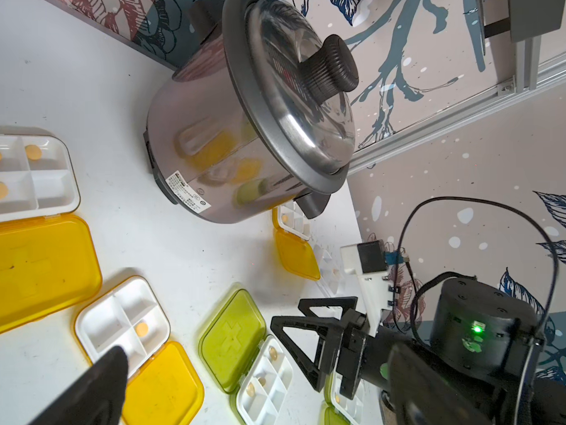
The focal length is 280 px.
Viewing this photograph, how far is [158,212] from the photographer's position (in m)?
0.309

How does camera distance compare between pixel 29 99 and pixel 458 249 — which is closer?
pixel 29 99

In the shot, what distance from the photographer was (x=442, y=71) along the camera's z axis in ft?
1.938

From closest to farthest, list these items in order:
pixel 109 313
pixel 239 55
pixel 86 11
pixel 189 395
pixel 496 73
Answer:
pixel 239 55, pixel 109 313, pixel 189 395, pixel 86 11, pixel 496 73

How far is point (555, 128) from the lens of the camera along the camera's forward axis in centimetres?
60.9

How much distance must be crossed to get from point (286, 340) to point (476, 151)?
24.87 inches

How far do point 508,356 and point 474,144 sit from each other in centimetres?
57.8

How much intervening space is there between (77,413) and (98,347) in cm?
19.4

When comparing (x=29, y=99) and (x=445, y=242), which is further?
(x=445, y=242)

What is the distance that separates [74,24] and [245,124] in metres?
0.252

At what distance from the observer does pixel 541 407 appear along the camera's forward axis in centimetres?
26.4

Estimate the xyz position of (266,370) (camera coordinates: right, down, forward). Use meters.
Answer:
(-0.024, 0.189, 0.369)

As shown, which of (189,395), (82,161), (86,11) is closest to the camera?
(82,161)

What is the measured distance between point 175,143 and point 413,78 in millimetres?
538

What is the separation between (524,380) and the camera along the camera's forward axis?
24.4 cm

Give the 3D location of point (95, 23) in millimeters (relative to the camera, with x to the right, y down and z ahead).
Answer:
(-230, -217, 311)

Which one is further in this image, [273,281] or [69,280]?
[273,281]

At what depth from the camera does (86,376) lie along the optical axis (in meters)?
0.075

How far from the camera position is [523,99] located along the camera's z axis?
0.648m

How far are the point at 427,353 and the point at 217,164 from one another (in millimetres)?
260

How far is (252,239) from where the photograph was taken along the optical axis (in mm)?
425

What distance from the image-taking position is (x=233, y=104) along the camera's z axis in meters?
0.217

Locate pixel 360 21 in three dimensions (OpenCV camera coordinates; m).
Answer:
(0.120, -0.283, 0.443)
